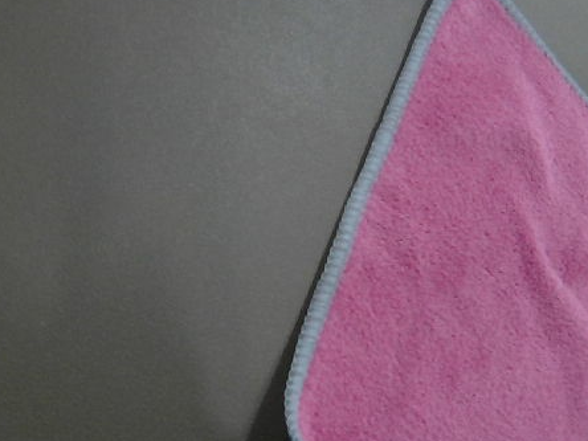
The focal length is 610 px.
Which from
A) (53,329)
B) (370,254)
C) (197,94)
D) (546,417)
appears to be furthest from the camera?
(546,417)

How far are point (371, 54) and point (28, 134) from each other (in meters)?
0.120

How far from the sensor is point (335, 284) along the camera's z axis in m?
0.190

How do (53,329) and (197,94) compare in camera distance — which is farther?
(197,94)

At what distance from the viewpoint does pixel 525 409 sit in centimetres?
22.8

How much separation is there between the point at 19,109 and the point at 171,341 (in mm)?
69

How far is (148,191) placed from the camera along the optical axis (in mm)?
163

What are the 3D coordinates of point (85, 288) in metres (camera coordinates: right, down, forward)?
(-0.051, 0.017, 0.150)

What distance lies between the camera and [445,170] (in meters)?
0.225

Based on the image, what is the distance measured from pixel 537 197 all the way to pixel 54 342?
193 millimetres

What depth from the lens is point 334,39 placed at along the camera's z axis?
0.679ft

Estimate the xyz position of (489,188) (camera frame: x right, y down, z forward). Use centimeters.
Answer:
(7.5, -1.2, 23.7)

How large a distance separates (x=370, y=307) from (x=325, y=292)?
0.69 inches

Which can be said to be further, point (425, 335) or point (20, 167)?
point (425, 335)

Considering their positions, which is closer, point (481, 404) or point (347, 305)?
point (347, 305)

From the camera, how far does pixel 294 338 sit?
0.182 meters

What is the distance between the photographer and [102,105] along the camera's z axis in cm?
15.8

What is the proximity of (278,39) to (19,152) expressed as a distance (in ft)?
0.288

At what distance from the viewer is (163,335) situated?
0.160 meters

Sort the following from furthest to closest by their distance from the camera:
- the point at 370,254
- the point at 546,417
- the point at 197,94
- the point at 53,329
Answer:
the point at 546,417 → the point at 370,254 → the point at 197,94 → the point at 53,329

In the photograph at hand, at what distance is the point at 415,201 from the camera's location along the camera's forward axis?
0.213 metres

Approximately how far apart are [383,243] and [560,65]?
0.472 ft

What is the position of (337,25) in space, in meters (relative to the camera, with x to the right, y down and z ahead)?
(0.015, -0.066, 0.209)
